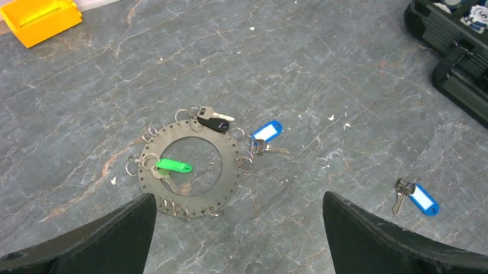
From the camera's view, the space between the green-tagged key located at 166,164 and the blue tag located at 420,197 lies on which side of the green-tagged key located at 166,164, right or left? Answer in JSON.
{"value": "right"}
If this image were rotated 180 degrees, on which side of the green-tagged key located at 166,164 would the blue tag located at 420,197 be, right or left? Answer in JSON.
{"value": "left"}
